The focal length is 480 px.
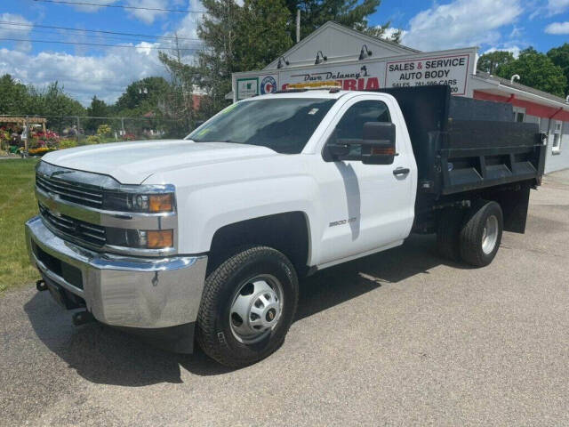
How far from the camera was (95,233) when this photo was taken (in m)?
3.01

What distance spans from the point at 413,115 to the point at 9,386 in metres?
4.34

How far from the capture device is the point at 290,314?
3.71m

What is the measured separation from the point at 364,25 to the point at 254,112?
2930 cm

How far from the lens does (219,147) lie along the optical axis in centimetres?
385

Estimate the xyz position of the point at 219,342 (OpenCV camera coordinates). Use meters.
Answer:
(-0.45, 0.88, 3.26)

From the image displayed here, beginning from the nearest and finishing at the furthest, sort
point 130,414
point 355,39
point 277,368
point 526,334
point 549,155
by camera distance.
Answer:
point 130,414 < point 277,368 < point 526,334 < point 355,39 < point 549,155

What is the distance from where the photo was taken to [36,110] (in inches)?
1426

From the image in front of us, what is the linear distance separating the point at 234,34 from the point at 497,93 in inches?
482

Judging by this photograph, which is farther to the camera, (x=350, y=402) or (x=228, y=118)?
(x=228, y=118)

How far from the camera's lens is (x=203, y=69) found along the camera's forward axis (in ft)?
73.6

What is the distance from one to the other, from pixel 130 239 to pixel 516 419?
2613mm

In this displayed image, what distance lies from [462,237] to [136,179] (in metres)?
4.40

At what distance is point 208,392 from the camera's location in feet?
10.4

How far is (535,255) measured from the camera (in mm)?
6863

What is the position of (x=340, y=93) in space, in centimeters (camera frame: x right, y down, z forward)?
(52, -110, 440)

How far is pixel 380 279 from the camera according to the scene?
5562 millimetres

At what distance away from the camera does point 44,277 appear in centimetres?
352

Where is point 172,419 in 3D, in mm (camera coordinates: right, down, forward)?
(-680, 1244, 2885)

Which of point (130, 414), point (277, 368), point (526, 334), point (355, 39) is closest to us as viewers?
point (130, 414)

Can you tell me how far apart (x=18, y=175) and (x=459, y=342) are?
42.7 feet

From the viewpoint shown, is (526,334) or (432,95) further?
(432,95)

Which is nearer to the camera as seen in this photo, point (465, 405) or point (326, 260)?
point (465, 405)
